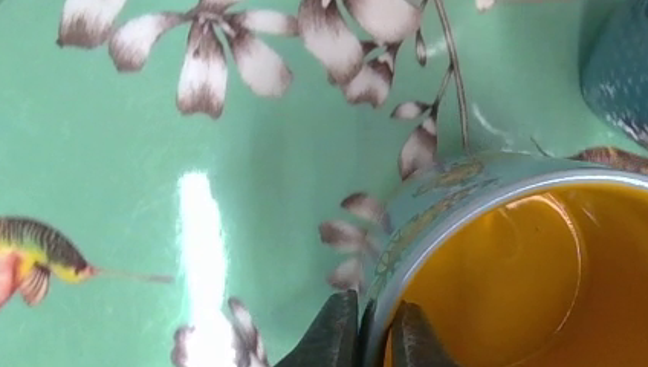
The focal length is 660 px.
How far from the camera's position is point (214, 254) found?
0.239m

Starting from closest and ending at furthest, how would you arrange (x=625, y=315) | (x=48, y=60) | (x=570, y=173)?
(x=570, y=173)
(x=625, y=315)
(x=48, y=60)

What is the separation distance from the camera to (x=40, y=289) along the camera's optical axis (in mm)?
235

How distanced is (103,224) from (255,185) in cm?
5.4

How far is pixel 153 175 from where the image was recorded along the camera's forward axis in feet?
0.773

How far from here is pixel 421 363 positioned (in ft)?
0.319

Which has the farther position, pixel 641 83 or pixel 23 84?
pixel 23 84

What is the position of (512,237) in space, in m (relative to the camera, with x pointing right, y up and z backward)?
(0.053, -0.015, -0.179)

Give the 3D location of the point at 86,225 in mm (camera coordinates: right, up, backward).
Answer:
(-81, -15, -235)

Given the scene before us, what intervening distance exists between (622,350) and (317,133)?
0.414 feet

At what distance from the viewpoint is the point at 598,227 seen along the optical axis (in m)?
0.171

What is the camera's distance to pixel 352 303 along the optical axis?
13.7cm

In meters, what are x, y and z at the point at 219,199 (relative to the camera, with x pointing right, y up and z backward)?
(-0.036, -0.006, -0.238)

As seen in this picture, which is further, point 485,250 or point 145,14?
point 145,14

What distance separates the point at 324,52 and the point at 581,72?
0.318 feet

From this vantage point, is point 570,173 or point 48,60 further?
point 48,60

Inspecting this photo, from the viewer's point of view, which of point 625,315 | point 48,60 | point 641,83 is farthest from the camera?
point 48,60

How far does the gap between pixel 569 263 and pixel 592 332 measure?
20 mm

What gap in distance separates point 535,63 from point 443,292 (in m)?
0.109

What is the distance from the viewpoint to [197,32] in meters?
0.233

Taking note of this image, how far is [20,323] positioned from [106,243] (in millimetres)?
40

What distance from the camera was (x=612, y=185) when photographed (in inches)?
4.82

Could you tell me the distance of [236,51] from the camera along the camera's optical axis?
0.769 ft
